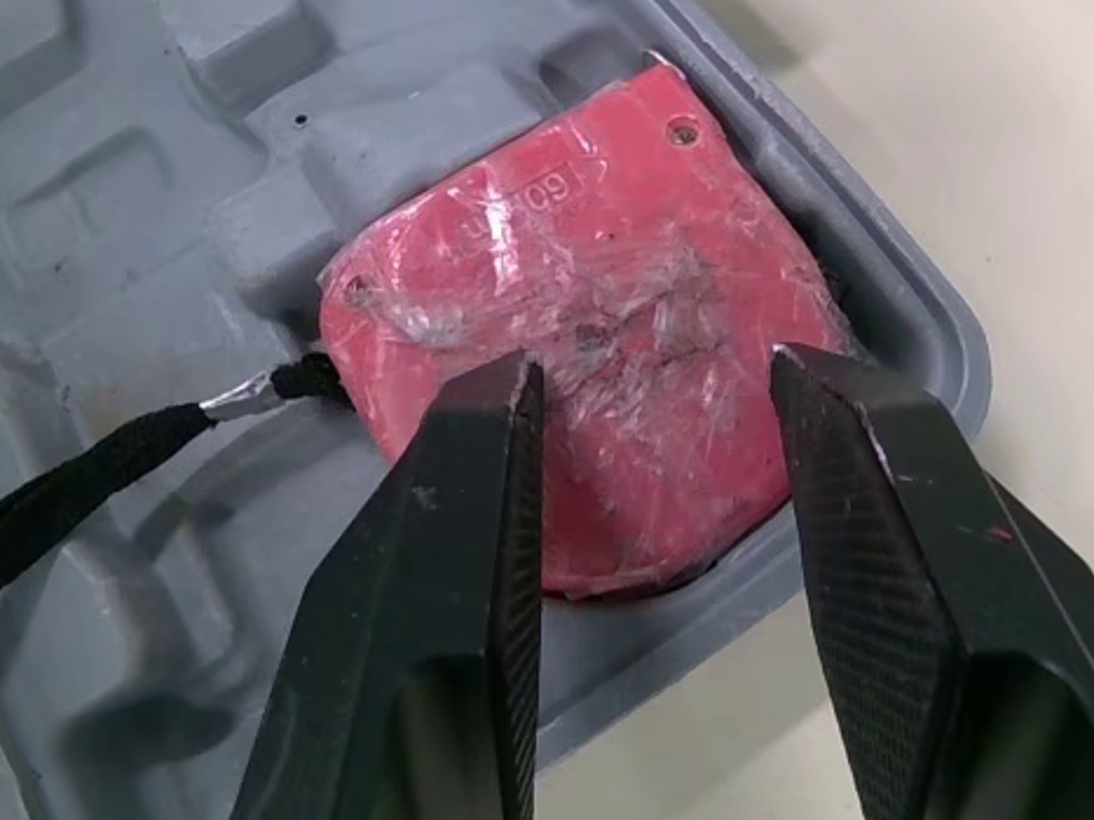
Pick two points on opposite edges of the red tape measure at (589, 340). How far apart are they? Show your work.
True size ≈ 5.6 cm
Edges: (482, 159), (716, 554)
Size in pixels = √((716 − 482)² + (554 − 159)²) = 459 px
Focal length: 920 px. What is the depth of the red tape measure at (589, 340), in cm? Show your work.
Depth = focal length × true size / size in pixels = 920 × 5.6 / 459 = 11.2 cm
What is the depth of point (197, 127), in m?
0.138
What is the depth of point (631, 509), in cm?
10.1
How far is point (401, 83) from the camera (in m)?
0.134
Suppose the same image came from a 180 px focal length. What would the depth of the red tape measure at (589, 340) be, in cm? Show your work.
Depth = focal length × true size / size in pixels = 180 × 5.6 / 459 = 2.2 cm
